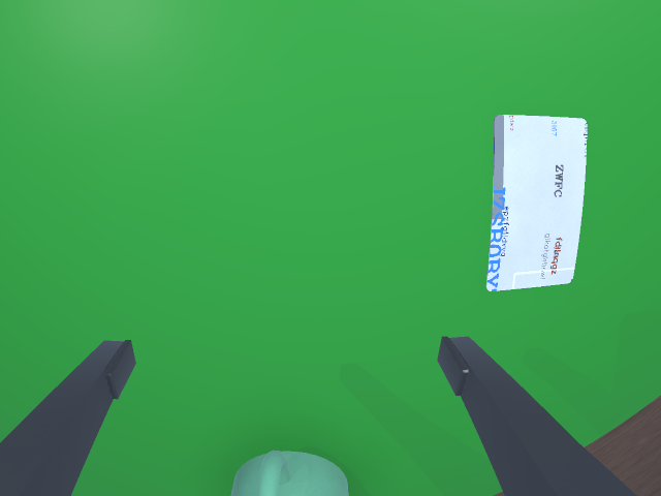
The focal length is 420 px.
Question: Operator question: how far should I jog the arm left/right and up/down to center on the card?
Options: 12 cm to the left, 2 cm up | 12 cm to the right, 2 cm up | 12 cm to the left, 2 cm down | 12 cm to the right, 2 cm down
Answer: 12 cm to the right, 2 cm up

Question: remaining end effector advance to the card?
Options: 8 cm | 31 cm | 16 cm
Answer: 8 cm

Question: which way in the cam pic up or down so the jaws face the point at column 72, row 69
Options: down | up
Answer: up

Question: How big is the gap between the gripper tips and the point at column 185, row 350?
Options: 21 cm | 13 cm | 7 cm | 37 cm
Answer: 13 cm

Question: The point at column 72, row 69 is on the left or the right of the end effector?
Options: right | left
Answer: left

